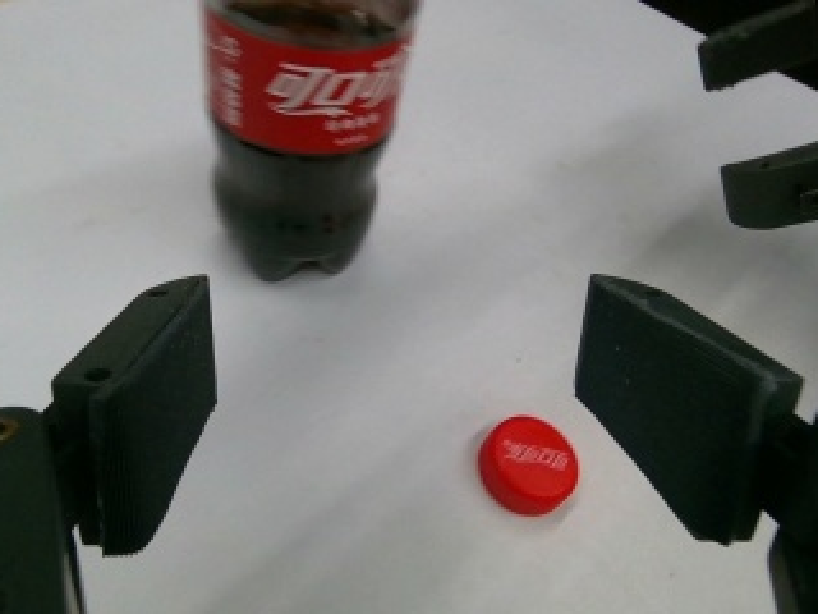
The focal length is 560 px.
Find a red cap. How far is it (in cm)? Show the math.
Position in the image: (527, 461)
Edge pixels: (495, 498), (559, 435)
Span in the image = sqrt((559 - 495)^2 + (498 - 435)^2) = 90 px
Physical span ≈ 2.9 cm
Distance = focal length * physical span / span in the image = 560 * 2.9 / 90 = 18.0 cm
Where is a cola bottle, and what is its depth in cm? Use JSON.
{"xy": [305, 57], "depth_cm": 14.2}
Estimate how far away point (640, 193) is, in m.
0.29
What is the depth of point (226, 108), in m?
0.16
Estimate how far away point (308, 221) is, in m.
0.19
